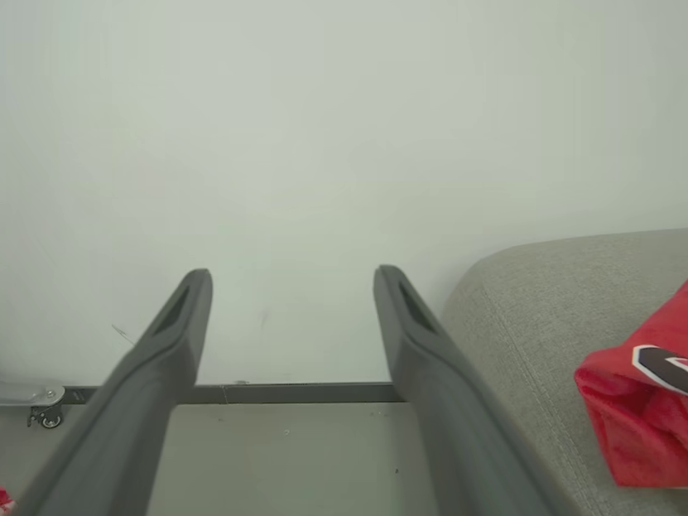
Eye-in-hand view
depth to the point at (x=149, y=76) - 0.46 m
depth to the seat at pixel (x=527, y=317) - 0.39 m
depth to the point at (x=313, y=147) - 0.51 m
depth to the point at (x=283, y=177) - 0.53 m
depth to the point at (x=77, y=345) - 0.67 m
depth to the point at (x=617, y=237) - 0.51 m
